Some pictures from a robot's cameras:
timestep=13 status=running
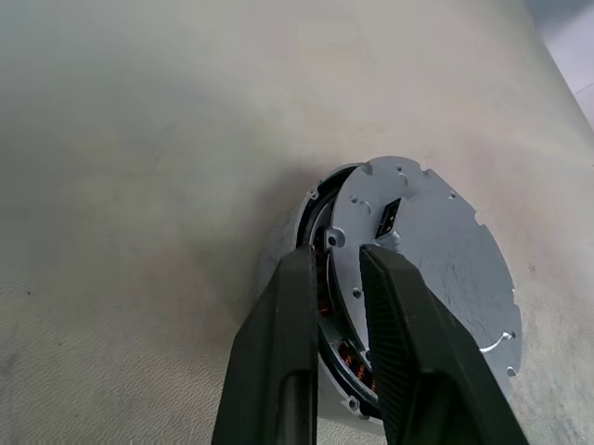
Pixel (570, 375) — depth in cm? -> approximately 19.3 cm
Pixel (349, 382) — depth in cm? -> approximately 9.9 cm
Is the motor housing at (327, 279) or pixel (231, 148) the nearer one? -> the motor housing at (327, 279)
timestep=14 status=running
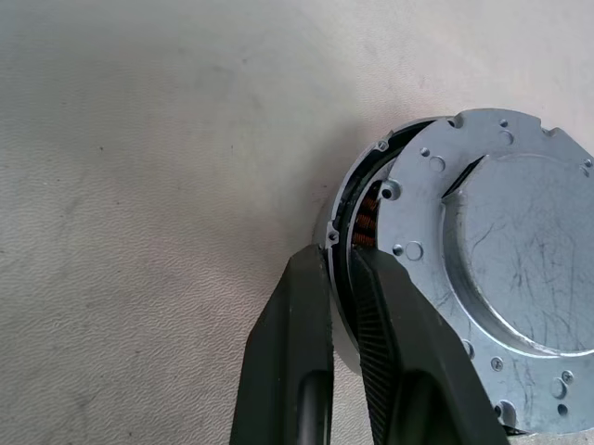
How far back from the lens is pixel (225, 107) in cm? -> approximately 12.9 cm
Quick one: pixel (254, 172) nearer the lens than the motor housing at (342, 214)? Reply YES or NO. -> NO
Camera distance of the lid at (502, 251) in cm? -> approximately 9.5 cm
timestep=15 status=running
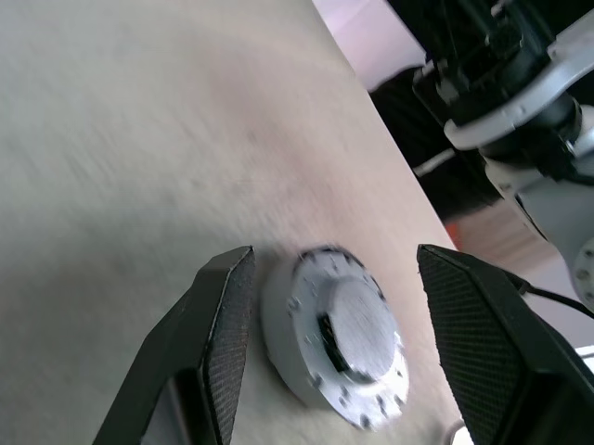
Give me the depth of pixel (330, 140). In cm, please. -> approximately 35.9 cm
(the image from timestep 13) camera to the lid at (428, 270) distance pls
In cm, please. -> approximately 11.4 cm
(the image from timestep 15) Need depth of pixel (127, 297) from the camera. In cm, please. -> approximately 14.1 cm
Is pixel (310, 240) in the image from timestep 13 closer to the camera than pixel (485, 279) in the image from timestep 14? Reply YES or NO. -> NO
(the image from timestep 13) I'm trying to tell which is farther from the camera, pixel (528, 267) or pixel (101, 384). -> pixel (528, 267)
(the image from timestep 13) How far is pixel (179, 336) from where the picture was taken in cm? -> approximately 10.0 cm
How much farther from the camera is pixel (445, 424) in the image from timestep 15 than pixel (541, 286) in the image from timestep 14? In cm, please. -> 16.7 cm
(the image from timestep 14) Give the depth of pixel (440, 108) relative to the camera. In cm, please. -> approximately 18.3 cm
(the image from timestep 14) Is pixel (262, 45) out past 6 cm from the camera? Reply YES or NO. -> YES
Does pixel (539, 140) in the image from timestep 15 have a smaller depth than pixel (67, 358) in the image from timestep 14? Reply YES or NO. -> NO
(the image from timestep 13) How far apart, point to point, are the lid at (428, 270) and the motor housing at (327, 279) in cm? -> approximately 3.3 cm
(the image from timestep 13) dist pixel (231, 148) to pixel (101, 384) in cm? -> approximately 8.7 cm
